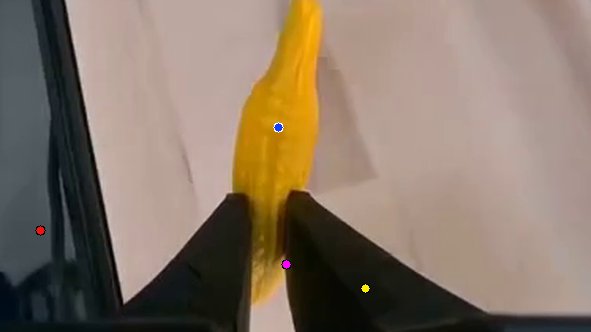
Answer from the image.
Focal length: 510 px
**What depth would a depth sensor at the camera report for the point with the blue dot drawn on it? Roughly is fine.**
11 cm

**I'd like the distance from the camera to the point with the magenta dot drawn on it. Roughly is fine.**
10 cm

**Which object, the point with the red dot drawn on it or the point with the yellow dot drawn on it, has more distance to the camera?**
the point with the red dot drawn on it

